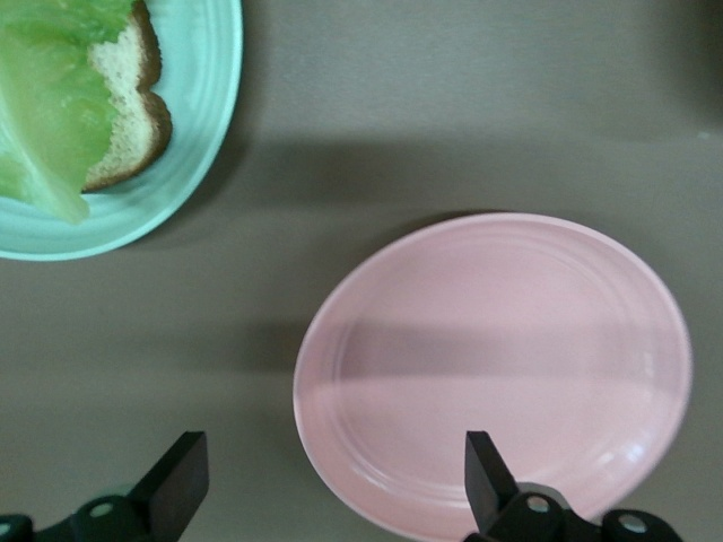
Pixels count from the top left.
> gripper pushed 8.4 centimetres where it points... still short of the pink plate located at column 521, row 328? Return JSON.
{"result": false}
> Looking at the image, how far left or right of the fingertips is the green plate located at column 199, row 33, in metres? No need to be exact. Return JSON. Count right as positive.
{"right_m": -0.06}
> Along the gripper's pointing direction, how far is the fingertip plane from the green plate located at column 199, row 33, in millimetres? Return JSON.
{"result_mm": 33}
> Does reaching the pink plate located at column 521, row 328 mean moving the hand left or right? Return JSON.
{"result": "right"}
